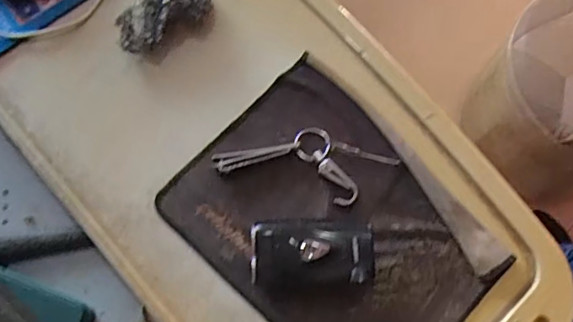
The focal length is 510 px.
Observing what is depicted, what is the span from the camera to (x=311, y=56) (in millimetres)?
454

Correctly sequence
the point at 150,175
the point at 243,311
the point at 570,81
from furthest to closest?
the point at 570,81 → the point at 150,175 → the point at 243,311

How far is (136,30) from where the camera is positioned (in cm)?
46.1

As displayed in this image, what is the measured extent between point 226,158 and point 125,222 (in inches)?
3.84

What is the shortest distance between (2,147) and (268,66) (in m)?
0.26

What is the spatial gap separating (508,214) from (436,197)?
6.2 cm

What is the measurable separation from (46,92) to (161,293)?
0.21 meters

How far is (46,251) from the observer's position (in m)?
0.44

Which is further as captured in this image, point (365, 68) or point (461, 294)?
point (365, 68)

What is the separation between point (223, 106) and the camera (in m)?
0.46

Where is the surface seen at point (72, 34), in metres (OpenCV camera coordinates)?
(-0.196, -0.115, 0.468)

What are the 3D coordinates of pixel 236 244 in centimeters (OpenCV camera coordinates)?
(-4.0, 6.6, 40.7)

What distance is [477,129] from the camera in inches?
37.54

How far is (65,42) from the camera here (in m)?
0.47

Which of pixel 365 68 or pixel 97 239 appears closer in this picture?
pixel 97 239

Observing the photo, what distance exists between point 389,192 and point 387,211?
15 mm

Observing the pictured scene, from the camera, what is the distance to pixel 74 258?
1.440 feet

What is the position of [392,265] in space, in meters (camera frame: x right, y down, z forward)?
(0.083, 0.082, 0.401)

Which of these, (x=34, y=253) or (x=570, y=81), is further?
(x=570, y=81)

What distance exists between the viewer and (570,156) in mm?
792

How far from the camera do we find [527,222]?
0.41m

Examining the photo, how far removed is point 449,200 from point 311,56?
171mm

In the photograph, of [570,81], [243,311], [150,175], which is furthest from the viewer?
[570,81]
